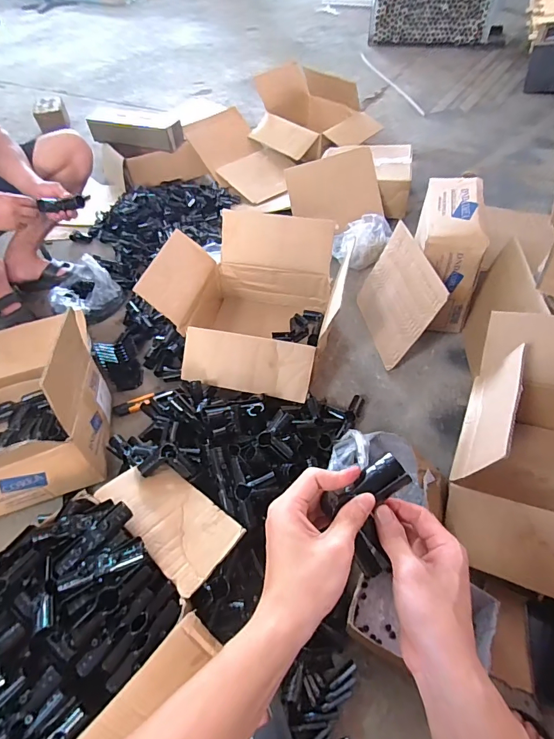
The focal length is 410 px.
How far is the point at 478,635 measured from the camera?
0.655 meters

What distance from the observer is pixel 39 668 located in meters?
0.553

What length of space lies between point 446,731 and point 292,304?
1.041 m

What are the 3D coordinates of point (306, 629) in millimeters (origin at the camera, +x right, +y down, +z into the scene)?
(21, 187, 289)

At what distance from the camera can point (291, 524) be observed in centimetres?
33.0

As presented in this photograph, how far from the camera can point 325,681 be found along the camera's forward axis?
63.0cm

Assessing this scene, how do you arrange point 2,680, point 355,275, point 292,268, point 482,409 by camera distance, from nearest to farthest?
1. point 2,680
2. point 482,409
3. point 292,268
4. point 355,275

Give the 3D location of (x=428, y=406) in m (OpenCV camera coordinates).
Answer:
(0.364, 0.089, 0.977)

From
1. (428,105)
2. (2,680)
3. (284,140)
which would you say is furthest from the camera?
(428,105)

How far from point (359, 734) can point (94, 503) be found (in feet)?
1.844

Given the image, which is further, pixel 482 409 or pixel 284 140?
pixel 284 140

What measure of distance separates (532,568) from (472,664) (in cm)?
46.4

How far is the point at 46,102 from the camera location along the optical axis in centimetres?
221.8

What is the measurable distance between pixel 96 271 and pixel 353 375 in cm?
82.2

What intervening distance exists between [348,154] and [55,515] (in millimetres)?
1344

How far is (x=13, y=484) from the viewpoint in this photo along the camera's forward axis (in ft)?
2.574

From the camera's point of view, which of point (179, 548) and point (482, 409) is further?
point (482, 409)

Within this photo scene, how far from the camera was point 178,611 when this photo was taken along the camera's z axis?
617 mm

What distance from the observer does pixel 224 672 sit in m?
0.266

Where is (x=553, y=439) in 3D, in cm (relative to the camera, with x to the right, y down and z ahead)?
(57.2, 14.6, 83.3)

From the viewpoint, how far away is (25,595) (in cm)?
61.8

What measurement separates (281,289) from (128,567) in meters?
0.819

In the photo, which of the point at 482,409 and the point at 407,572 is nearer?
the point at 407,572
